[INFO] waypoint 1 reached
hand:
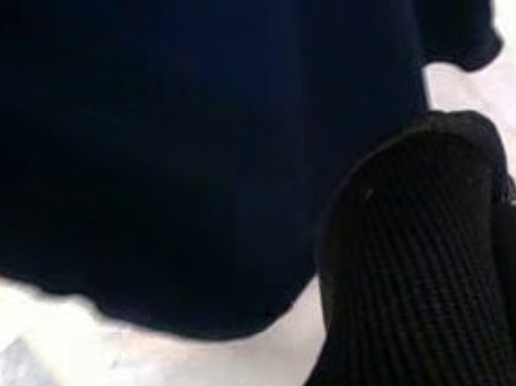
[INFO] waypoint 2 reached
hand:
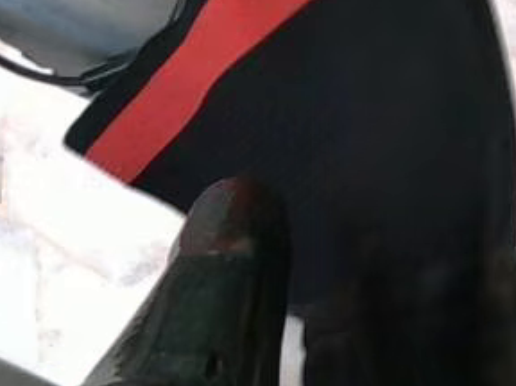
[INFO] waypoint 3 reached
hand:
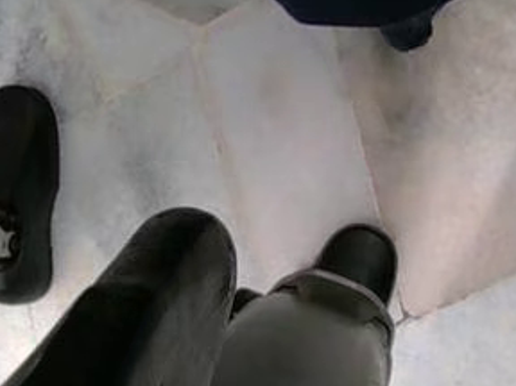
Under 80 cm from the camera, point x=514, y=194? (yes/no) yes
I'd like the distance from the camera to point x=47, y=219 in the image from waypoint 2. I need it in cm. about 103.0 cm
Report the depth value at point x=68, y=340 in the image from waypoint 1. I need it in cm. about 76.1 cm
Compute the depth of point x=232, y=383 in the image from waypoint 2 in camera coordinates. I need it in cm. about 6.7 cm
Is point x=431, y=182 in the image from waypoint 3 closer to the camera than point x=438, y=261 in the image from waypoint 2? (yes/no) no
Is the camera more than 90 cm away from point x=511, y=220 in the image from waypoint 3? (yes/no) no
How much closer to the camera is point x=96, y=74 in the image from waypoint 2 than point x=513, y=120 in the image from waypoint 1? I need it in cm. 34.9 cm
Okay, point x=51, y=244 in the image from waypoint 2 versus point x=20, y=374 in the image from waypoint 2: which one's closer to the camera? point x=20, y=374 in the image from waypoint 2
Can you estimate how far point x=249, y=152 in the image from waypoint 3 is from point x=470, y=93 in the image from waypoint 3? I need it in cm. about 19.7 cm
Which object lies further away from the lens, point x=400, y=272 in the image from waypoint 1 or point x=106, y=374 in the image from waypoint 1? point x=106, y=374 in the image from waypoint 1
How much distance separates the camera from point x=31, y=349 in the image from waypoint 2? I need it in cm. about 96.5 cm
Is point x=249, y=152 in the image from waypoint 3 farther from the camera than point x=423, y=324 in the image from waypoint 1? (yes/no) yes
